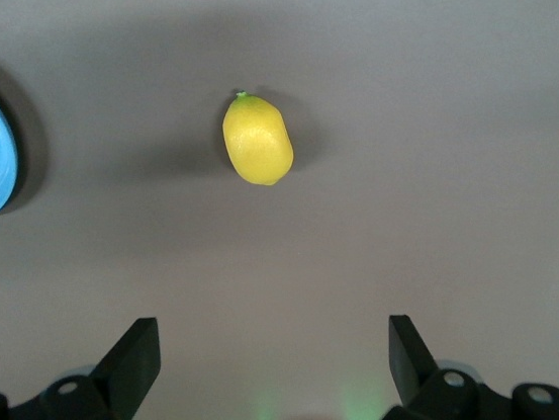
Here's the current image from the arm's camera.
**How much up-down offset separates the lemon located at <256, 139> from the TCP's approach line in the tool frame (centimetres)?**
Up 7.3 cm.

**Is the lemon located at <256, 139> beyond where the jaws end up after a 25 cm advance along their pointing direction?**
No.

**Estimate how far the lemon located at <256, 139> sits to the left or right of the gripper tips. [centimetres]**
Left 2.7 cm.

